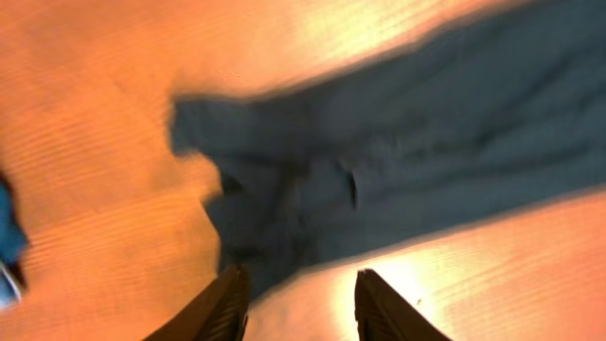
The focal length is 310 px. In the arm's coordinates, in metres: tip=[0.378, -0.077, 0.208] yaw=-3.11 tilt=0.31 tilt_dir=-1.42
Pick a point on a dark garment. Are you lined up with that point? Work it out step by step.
Dark garment: pixel (447, 136)
Where the gripper would land: (311, 173)
Gap right in the picture ≈ 0.132 m
Gap up in the picture ≈ 0.038 m
Picture right, in the arm's axes = (cos(yaw), sin(yaw)) = (cos(-3.11), sin(-3.11)) = (-1.000, -0.032)
Picture up, in the arm's axes = (-sin(yaw), cos(yaw)) = (0.032, -1.000)
Move = gap right · picture right + gap up · picture up = 0.132 · (-1.000, -0.032) + 0.038 · (0.032, -1.000) = (-0.131, -0.042) m
Target = tip + move = (0.378, -0.077) + (-0.131, -0.042) = (0.247, -0.119) m
Length of the move = √((-0.131)² + (-0.042)²) = 0.138 m
Lined up (within 0.02 m)? 0.138 ≥ 0.02, so no
